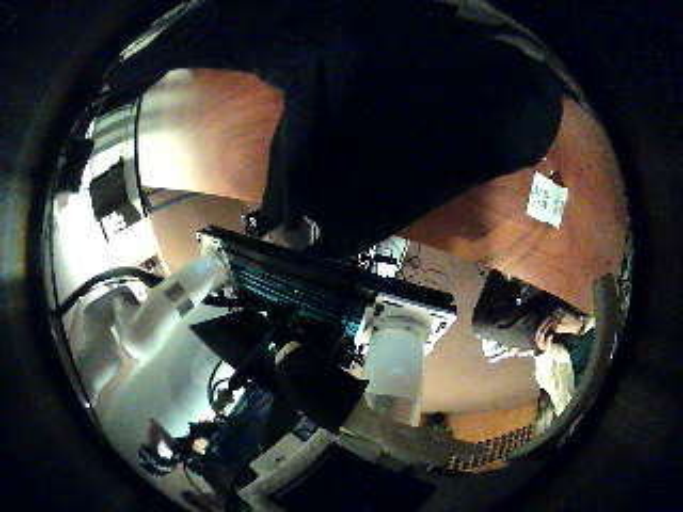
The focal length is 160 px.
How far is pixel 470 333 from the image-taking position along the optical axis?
3.286 feet

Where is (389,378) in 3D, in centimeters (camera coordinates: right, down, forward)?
(6.8, 16.0, 16.4)

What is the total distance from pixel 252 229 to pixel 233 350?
27.9cm

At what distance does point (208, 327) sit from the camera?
12.64 inches

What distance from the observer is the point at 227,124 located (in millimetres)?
127

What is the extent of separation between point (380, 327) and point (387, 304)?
0.170 ft

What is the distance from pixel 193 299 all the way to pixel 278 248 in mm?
236

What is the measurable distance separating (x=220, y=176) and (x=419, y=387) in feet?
1.226

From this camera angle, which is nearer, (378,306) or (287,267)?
(378,306)

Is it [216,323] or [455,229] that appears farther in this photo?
[216,323]

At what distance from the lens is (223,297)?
1.288 feet

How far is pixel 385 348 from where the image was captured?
0.209 meters

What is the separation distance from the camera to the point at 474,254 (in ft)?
0.356

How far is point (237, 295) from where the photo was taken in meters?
0.404

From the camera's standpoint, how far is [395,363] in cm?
18.8

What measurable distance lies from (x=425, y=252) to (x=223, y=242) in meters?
0.953

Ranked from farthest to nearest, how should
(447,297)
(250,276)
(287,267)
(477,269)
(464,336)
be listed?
(464,336), (477,269), (250,276), (287,267), (447,297)

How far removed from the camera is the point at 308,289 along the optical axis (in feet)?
0.936

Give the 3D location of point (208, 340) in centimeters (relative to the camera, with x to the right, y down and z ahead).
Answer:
(-29.5, 20.5, 27.9)

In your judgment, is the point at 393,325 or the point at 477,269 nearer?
the point at 393,325

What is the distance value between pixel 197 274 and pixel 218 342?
0.166m

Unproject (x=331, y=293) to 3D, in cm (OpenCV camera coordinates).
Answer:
(-0.6, 7.0, 26.8)

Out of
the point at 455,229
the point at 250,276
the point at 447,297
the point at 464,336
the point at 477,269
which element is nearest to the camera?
the point at 455,229
